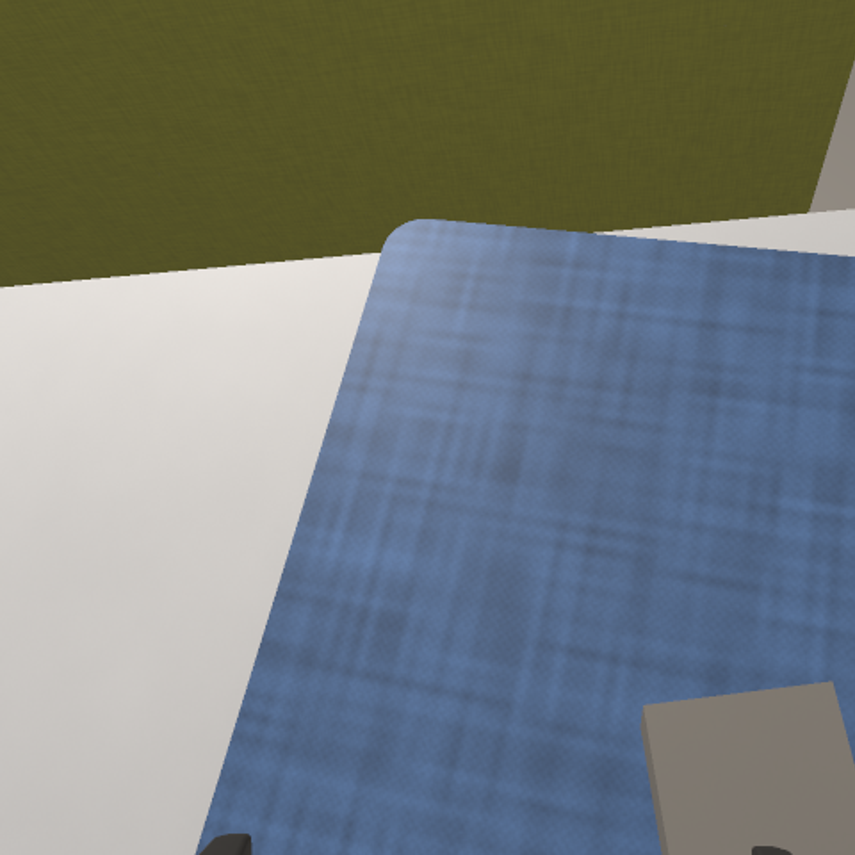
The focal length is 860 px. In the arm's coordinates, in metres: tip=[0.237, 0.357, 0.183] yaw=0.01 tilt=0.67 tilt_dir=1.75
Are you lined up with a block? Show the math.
Block: pixel (756, 773)
Where the gripper would land if it went straight down: (557, 835)
Gap right in the picture ≈ 0.040 m
Gap up in the picture ≈ 0.012 m
Picture right, in the arm's axes = (cos(yaw), sin(yaw)) = (cos(0.01), sin(0.01)) = (1.000, 0.010)
Picture up, in the arm's axes = (-sin(yaw), cos(yaw)) = (-0.010, 1.000)
Move = gap right * picture right + gap up * picture up = 0.040 * (1.000, 0.010) + 0.012 * (-0.010, 1.000) = (0.040, 0.012) m
Target = tip + move = (0.237, 0.357) + (0.040, 0.012) = (0.277, 0.369) m
Distance to move = sqrt(0.040^2 + 0.012^2) = 0.042 m
Lined up (within 0.02 m)? 0.042 >= 0.02, so no
